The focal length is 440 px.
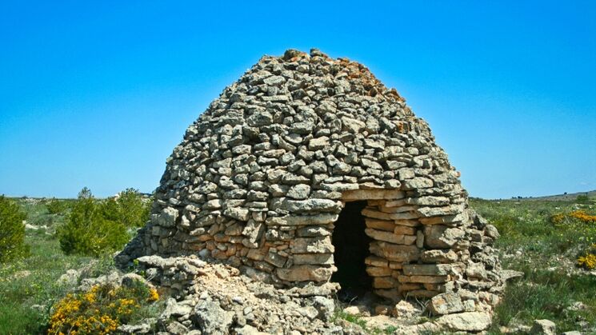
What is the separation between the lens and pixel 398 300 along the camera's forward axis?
6.89 metres

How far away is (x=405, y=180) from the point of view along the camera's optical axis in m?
6.77

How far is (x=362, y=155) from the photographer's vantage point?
684 cm

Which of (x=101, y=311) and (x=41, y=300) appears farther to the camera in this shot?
(x=41, y=300)

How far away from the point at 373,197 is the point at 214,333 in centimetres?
310

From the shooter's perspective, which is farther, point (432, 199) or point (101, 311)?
point (432, 199)

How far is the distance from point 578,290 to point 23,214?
59.0 feet

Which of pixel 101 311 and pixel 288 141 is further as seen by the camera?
pixel 288 141

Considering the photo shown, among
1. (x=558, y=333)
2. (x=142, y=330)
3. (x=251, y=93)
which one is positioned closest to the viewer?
(x=142, y=330)

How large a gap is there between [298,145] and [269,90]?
126 cm

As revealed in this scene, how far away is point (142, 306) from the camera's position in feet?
18.7

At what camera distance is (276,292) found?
6.04 metres

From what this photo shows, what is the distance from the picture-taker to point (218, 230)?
6500mm

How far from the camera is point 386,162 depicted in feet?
22.6

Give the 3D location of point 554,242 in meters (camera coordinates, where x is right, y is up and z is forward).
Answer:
(6.77, -1.99, 11.70)

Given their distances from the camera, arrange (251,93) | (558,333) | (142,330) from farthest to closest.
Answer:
(251,93) > (558,333) > (142,330)

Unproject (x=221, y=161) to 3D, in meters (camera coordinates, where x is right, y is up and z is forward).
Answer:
(-1.20, 0.09, 6.91)

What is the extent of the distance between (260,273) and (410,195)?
255cm

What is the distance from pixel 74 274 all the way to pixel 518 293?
7618 millimetres

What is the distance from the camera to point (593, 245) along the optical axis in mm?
10766

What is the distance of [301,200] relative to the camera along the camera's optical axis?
6320mm

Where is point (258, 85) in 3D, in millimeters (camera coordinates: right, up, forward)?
(-682, 1433, 7695)

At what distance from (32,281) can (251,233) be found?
4.68m
